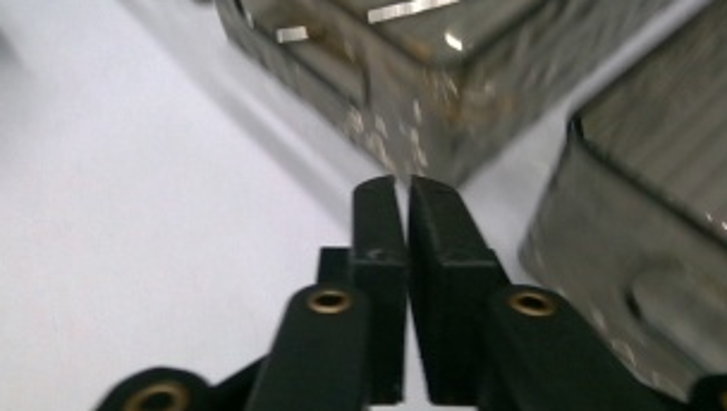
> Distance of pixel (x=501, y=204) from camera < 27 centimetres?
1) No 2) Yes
2) Yes
